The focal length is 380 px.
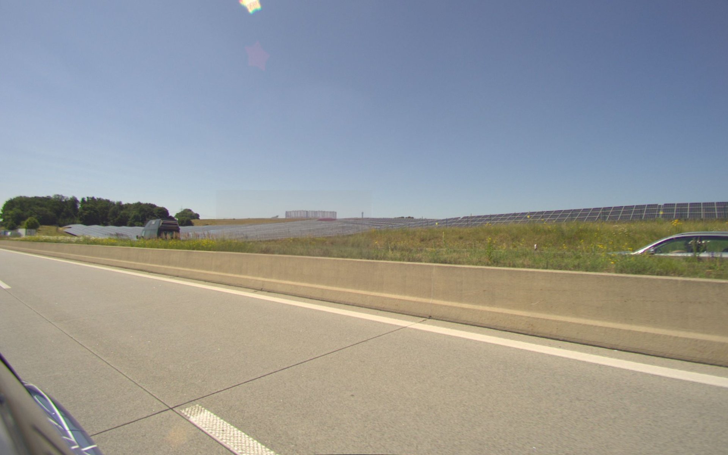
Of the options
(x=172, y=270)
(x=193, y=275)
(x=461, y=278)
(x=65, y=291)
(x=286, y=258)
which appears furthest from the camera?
(x=172, y=270)

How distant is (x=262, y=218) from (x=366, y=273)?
2668cm

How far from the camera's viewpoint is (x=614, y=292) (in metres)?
4.79

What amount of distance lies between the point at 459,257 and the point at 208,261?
770cm

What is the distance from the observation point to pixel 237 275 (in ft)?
34.4

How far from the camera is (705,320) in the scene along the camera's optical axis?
4.20 meters

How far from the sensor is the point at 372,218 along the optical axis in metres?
25.2

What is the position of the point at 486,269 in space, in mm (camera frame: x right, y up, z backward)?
(1997, -647, -5901)

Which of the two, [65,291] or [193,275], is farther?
[193,275]

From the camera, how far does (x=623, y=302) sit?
15.5ft

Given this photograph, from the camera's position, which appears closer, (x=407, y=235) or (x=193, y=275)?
(x=193, y=275)

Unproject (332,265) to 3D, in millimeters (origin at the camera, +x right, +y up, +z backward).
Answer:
(-564, -833, -8193)

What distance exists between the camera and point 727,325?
4.11m

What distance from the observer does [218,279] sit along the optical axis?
1108 cm

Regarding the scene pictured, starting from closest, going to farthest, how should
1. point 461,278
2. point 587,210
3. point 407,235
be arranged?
1. point 461,278
2. point 407,235
3. point 587,210

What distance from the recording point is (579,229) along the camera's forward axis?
2745cm

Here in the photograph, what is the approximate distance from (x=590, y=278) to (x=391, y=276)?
127 inches

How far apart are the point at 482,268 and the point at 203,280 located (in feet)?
29.0

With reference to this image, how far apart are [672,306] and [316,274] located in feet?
20.0

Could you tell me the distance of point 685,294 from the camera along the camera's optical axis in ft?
14.3

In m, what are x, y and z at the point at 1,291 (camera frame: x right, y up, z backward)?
(-9.65, -1.72, -10.23)

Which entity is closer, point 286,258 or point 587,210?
point 286,258

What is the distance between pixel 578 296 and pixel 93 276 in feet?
50.2
